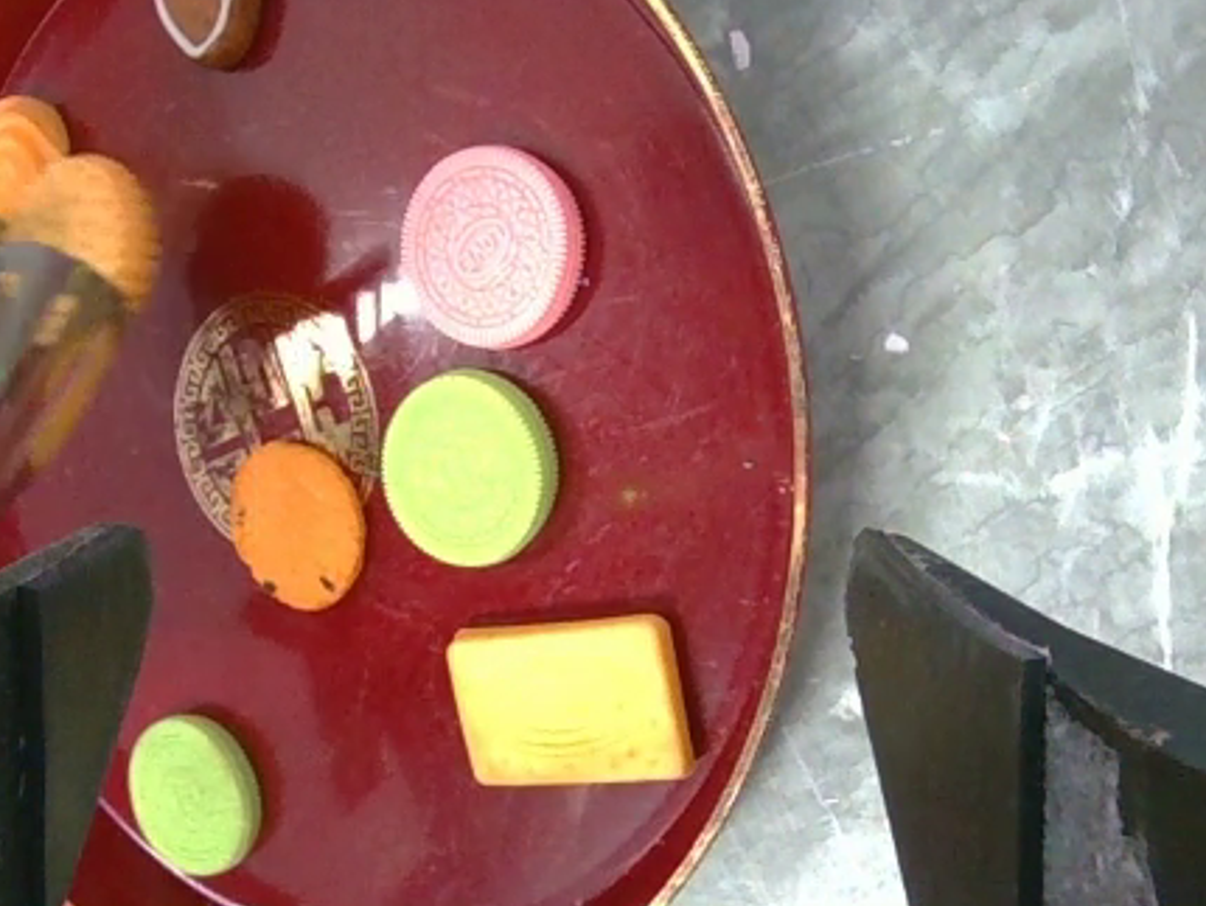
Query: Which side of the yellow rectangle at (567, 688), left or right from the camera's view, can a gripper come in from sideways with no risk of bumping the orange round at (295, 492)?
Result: right
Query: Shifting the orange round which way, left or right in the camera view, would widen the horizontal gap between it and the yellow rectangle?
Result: left
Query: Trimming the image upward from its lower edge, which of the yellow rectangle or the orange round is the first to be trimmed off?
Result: the yellow rectangle
